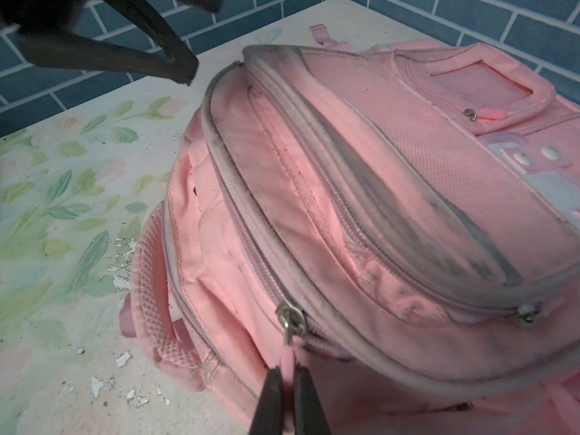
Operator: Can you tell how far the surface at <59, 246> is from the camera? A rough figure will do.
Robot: Depth: 28 centimeters.
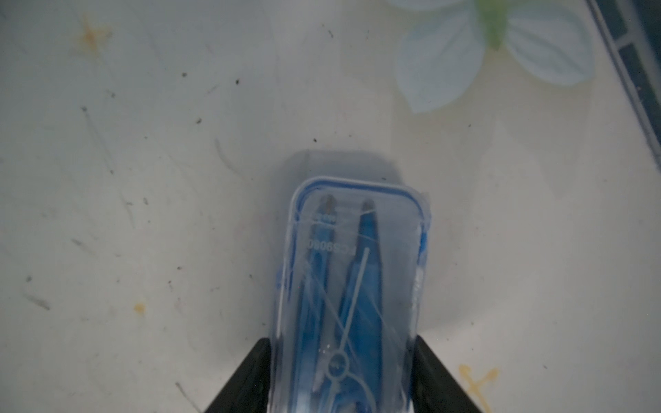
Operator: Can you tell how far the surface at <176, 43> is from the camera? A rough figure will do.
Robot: Depth: 9 centimeters.
